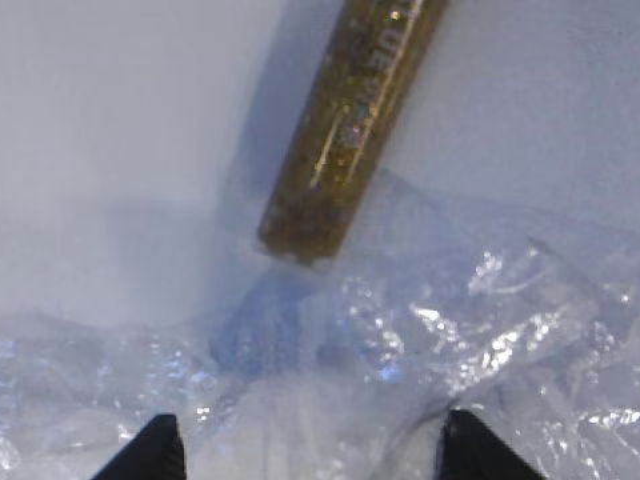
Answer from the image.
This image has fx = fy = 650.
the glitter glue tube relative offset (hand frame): 7 mm to the right, 56 mm up and 1 mm forward
